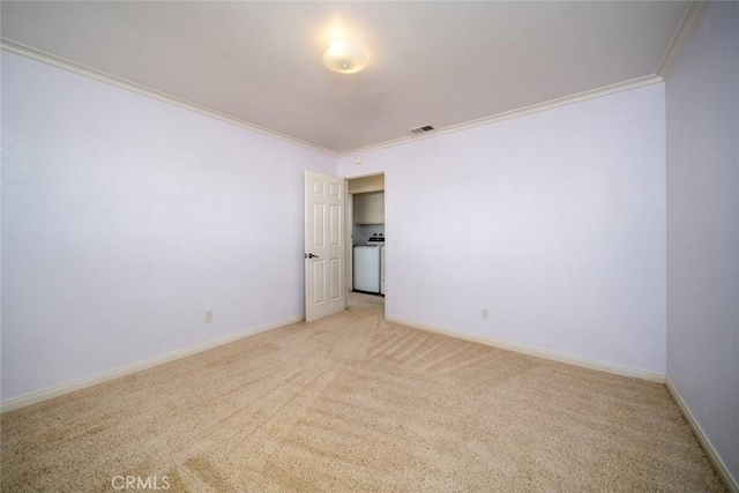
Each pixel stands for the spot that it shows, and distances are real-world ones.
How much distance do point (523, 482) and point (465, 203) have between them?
8.15 ft

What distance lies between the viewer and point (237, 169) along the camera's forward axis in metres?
3.08

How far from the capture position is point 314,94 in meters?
2.44

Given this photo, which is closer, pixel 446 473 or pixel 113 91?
pixel 446 473

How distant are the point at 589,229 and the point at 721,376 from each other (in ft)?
4.43

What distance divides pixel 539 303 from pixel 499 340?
0.58m

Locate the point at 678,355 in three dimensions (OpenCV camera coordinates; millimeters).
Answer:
(2177, 765, 1920)

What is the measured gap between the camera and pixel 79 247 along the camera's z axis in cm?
210

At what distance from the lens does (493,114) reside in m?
2.86

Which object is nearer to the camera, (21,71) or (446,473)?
(446,473)

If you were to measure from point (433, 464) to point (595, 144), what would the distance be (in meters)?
2.81

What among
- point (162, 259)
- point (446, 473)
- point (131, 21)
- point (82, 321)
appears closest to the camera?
point (446, 473)

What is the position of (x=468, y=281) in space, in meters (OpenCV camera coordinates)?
(1.14, 0.40, 3.15)

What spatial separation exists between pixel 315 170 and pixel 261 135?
894 millimetres

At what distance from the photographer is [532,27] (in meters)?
1.67

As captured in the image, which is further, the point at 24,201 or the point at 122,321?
the point at 122,321

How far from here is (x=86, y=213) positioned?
2.13 metres

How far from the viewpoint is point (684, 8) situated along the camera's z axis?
4.99 ft

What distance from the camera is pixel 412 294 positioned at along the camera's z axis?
3609 millimetres

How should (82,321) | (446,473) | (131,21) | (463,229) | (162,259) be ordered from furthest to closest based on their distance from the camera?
(463,229)
(162,259)
(82,321)
(131,21)
(446,473)

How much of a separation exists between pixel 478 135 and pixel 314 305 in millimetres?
2954

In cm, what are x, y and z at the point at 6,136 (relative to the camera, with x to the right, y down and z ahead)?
(-244, -74, 183)

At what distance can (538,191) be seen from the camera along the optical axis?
2691 millimetres
